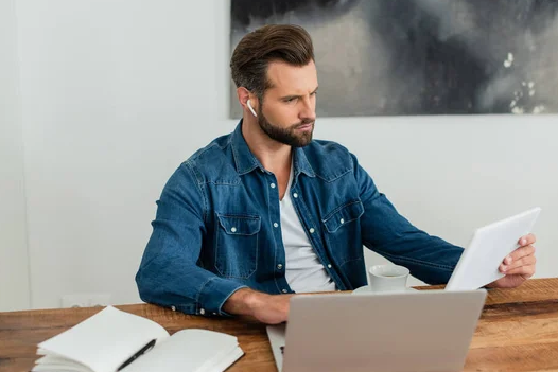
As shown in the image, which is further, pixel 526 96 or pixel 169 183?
pixel 526 96

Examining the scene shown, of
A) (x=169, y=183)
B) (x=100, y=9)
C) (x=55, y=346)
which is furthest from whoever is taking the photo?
(x=100, y=9)

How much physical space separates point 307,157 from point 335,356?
89 cm

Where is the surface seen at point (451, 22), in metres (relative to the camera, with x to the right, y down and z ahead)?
(0.60, -0.56, 2.73)

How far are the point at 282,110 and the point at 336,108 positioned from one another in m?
0.75

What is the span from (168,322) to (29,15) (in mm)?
1374

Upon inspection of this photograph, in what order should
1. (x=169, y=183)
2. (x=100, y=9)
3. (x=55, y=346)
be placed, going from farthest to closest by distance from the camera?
(x=100, y=9) > (x=169, y=183) > (x=55, y=346)

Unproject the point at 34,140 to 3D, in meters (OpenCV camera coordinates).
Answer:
(-0.81, -0.15, 2.59)

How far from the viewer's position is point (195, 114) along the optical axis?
265cm

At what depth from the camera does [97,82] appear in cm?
258

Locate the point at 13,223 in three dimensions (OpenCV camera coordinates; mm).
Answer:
(-876, 122, 2586)

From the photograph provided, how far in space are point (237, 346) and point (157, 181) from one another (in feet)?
4.43

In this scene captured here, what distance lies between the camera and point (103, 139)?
103 inches

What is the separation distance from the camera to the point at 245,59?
2018mm

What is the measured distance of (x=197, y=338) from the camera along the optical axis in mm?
1419

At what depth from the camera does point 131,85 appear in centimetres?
260

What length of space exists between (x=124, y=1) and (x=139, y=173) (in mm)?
568

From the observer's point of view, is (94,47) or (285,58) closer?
(285,58)

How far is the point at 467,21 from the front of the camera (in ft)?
8.99

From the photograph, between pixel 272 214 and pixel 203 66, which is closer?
pixel 272 214

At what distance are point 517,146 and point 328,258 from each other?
1.17 m

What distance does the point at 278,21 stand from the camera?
2.60 meters

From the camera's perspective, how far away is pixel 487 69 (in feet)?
9.13
